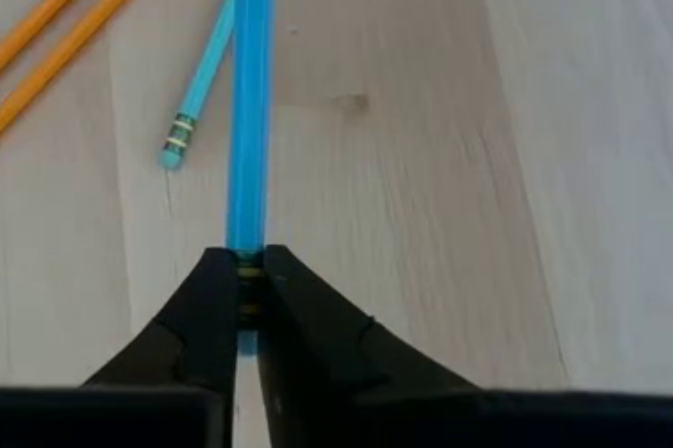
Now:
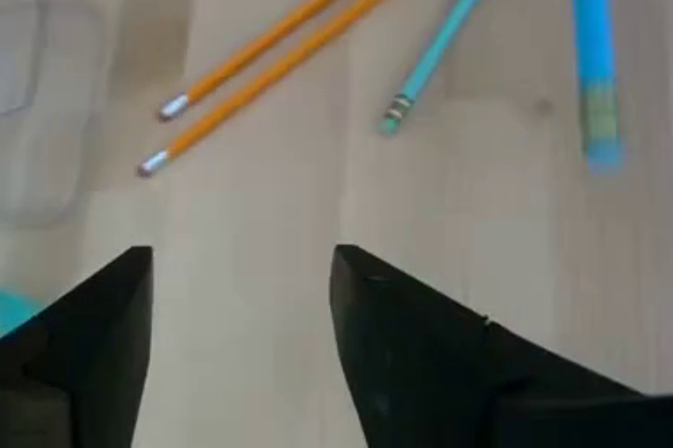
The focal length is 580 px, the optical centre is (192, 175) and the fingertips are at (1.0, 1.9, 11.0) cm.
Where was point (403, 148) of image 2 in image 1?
[193, 181]
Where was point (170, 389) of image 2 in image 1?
out of view
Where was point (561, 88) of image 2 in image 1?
[374, 76]
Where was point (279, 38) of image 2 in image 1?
[8, 61]
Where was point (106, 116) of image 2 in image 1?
out of view
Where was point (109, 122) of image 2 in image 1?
out of view
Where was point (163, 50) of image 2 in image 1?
out of view
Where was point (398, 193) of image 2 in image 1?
[197, 245]
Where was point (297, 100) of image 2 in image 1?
[49, 140]
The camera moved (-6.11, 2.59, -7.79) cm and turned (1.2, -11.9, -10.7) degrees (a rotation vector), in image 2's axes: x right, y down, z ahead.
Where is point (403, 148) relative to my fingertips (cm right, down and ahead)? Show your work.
Same point in image 1: (193, 181)
Lens distortion: small
With the camera's turn undone = (193, 181) rotated by (-1.2, 11.9, 10.7) degrees = (312, 205)
Shift in x = 312 - 403 = -91 px
Pixels from centre = 312 - 192 = 120 px
Depth = (focal length * move right - pixels from centre * move ahead) / shift = (580 * (-6.11) - 120 * (-7.79)) / (-91) = (-3543.8 - (-934.8)) / (-91) = -2609 / (-91) = 28.7 cm
Right of the camera = (x - centre x) * depth / focal length = (403 - 192) * 28.7 / 580 = 10.4 cm
Down from the camera = (y - centre y) * depth / focal length = (148 - 175) * 28.7 / 580 = -1.3 cm
From the fingertips = (right, down, depth) - fingertips = (10.4, -1.3, 28.7) - (1.0, 1.9, 11.0) = (9.4, -3.2, 17.7) cm
Would closing now pinch that exact spot? no
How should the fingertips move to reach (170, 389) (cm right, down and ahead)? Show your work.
Same point in image 1: out of view, so can't triangulate
Depth ~ 29.0 cm
Right of the camera = (x - centre x) * depth / focal length = (170 - 192) * 29.0 / 580 = -1.1 cm
Down from the camera = (y - centre y) * depth / focal length = (389 - 175) * 29.0 / 580 = 10.7 cm
From the fingertips = (right, down, depth) - fingertips = (-1.1, 10.7, 29.0) - (1.0, 1.9, 11.0) = (-2.1, 8.8, 18.0) cm
Would closing now pinch that exact spot? no
